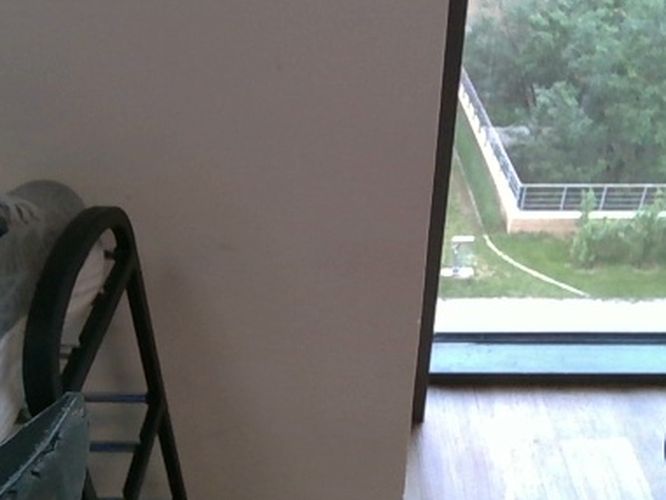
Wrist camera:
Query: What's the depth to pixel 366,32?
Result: 490 millimetres
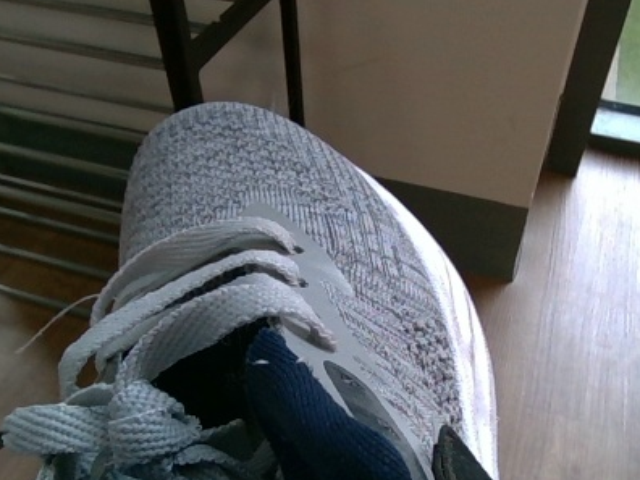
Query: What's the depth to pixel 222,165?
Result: 182 millimetres
